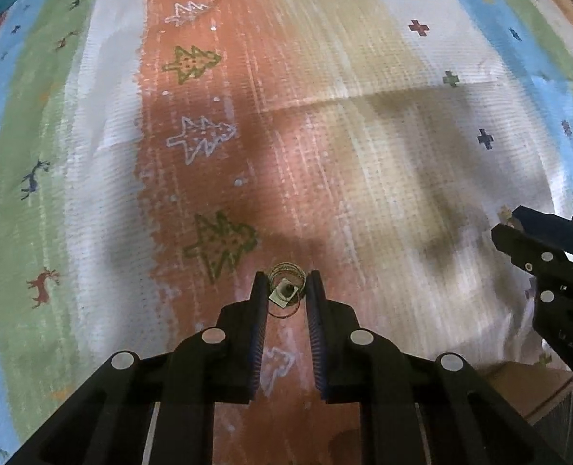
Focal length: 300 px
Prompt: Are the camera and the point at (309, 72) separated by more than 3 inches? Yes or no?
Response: yes

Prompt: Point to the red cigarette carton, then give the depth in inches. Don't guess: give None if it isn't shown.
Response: None

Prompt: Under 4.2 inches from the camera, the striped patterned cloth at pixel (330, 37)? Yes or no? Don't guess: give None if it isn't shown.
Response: no

